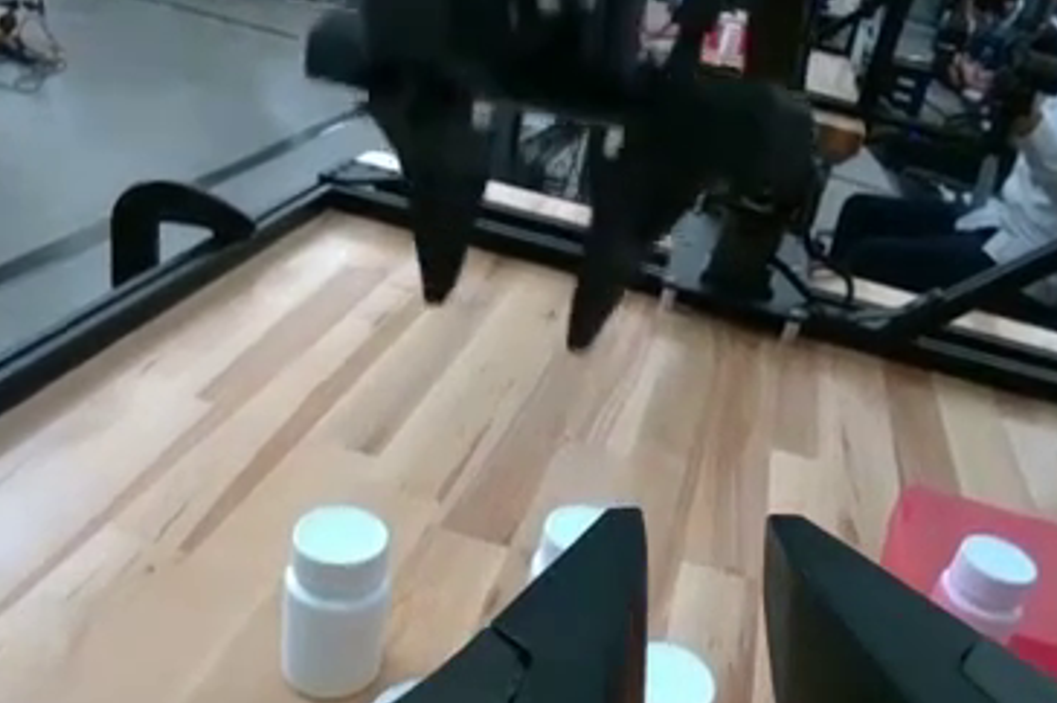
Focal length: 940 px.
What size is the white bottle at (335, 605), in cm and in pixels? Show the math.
Real span ≈ 7.9 cm
Opposite edges: (335, 506), (335, 698)
Span in pixels = 698 - 506 = 192 px
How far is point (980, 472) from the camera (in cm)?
66.6
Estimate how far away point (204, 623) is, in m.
0.398
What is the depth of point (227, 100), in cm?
368.9
